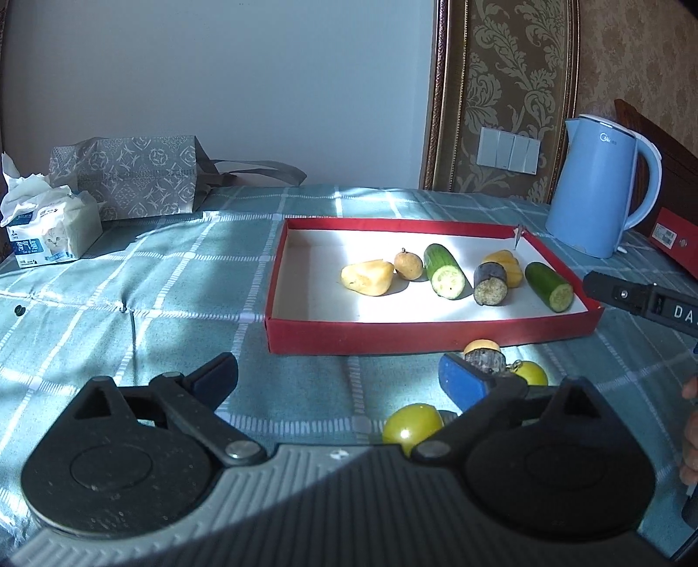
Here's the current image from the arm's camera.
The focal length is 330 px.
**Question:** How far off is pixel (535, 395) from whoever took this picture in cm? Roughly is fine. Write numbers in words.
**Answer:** eight centimetres

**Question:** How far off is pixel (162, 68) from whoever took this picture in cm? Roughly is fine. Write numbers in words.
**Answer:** fifty-six centimetres

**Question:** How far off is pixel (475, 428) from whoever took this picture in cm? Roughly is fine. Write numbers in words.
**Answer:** seven centimetres

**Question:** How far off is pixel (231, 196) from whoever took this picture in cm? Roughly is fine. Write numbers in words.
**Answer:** fifty-two centimetres

